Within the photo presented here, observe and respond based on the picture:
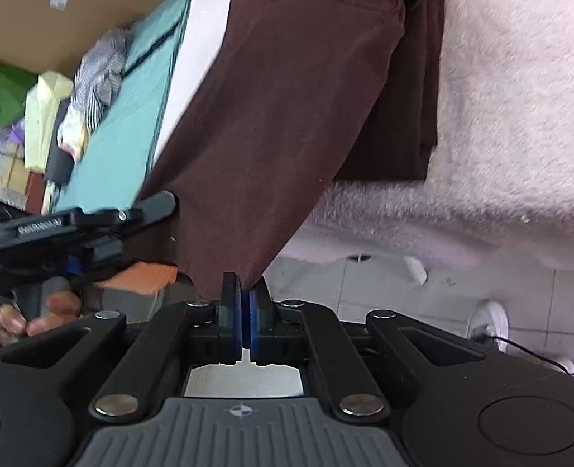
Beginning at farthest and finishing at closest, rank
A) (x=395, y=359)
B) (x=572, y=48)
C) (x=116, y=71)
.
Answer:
(x=116, y=71), (x=572, y=48), (x=395, y=359)

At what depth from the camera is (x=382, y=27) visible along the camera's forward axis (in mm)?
201

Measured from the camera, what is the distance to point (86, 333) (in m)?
0.079

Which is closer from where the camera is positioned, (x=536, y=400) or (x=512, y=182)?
(x=536, y=400)

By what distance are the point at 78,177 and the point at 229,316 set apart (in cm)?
104.0

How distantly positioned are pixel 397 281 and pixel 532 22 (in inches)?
35.49

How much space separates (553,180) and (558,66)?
0.062 m

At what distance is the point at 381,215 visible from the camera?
26.0cm

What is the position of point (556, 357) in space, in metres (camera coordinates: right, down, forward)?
(0.566, 0.269, 0.701)

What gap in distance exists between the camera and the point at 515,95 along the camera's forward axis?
0.636 feet

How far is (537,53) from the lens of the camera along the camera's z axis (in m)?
0.182

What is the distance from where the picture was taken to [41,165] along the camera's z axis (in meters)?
1.102

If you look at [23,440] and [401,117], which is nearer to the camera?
[23,440]

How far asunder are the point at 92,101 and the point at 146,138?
36.3 cm

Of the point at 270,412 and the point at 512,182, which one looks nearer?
the point at 270,412

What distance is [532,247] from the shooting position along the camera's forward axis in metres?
0.237

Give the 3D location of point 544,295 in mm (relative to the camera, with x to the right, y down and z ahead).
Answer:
(552, 145, 754)

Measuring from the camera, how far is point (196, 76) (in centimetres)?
48.8

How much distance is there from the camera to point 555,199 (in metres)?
0.175

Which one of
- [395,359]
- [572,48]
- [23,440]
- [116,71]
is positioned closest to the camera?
[23,440]

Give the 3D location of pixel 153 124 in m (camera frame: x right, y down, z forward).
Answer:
(-0.209, -0.169, 0.609)

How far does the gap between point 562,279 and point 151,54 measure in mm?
960

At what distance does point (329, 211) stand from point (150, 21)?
729mm
